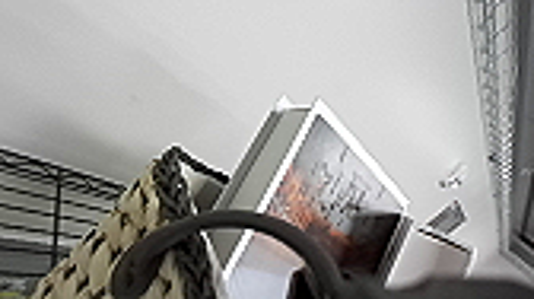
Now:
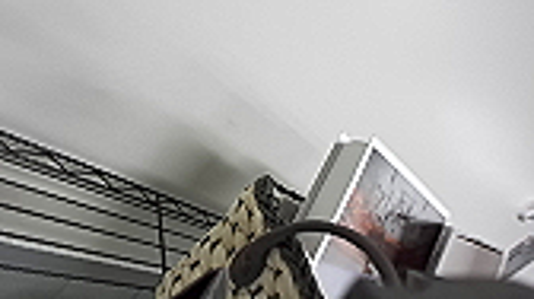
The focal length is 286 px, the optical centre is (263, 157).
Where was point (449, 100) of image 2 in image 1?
[364, 74]
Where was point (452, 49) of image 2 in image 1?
[362, 24]
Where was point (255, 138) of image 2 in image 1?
[164, 110]
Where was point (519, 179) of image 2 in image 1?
[440, 150]
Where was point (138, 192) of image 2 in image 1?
[37, 167]
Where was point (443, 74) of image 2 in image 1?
[355, 49]
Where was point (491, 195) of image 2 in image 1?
[415, 165]
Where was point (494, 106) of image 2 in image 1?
[409, 81]
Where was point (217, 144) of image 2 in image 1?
[122, 116]
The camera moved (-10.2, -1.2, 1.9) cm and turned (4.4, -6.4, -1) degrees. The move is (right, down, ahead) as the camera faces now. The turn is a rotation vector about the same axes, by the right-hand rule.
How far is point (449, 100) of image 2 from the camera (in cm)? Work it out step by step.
Match in image 1: (364, 74)
Lens distortion: small
With the camera's turn undone = (364, 74) rotated by (-4.4, 6.4, 1) degrees = (400, 96)
Parallax in x = 400 − 449 = -49 px
Pixels from centre = 400 − 263 = 137 px
Depth = (focal length × move right − pixels from centre × move ahead) ÷ parallax = (286 × (-10.2) − 137 × 1.9) ÷ (-49) = (-2917.2 − 260.3) ÷ (-49) = -3177.5 ÷ (-49) = 64.8 cm
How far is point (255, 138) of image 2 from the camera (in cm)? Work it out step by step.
Match in image 1: (164, 110)
Lens distortion: small
With the camera's turn undone = (164, 110) rotated by (-4.4, 6.4, 1) degrees = (200, 132)
Parallax in x = 200 − 255 = -55 px
Pixels from centre = 200 − 263 = -63 px
Depth = (focal length × move right − pixels from centre × move ahead) ÷ parallax = (286 × (-10.2) − (-63) × 1.9) ÷ (-55) = (-2917.2 − (-119.7)) ÷ (-55) = -2797.5 ÷ (-55) = 50.9 cm
